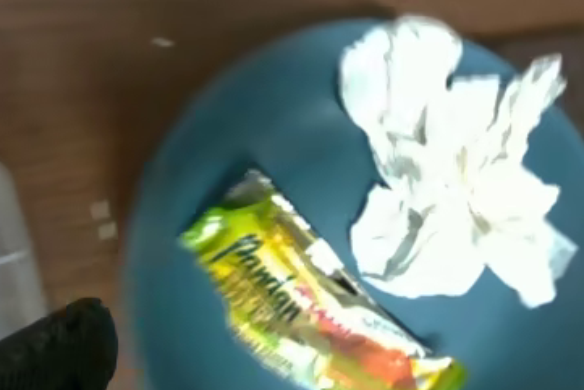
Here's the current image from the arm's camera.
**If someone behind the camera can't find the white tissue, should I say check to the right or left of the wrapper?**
right

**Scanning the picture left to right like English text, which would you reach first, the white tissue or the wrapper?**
the wrapper

